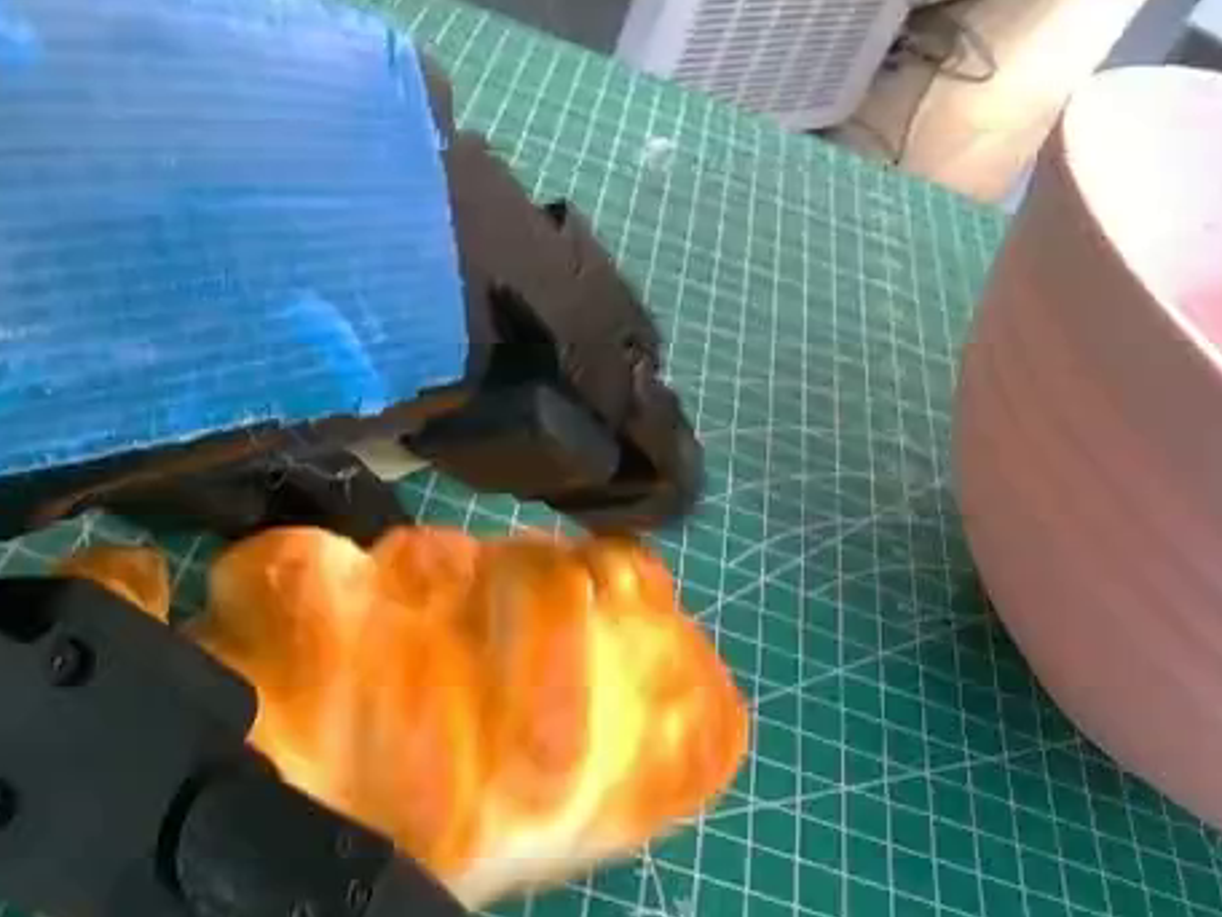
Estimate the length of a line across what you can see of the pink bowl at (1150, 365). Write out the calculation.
True size ~ 14.7 cm
Edges: (1145, 71), (1145, 778)
Apparent size = 778 - 71 = 707 px
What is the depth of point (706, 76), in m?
1.62
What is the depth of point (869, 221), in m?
0.36
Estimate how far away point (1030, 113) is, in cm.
227.1
